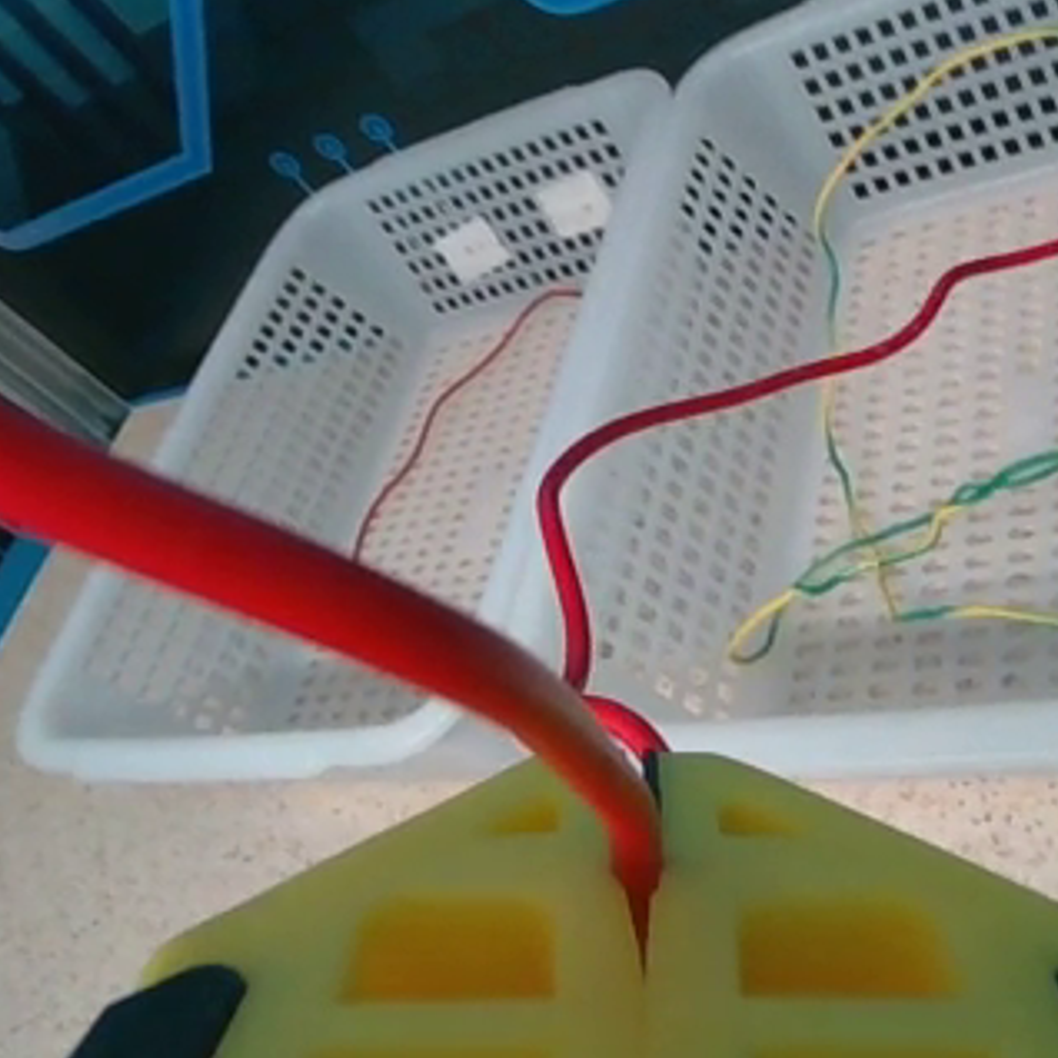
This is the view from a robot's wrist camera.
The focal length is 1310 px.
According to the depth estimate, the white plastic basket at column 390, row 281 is 74.6 cm from the camera.
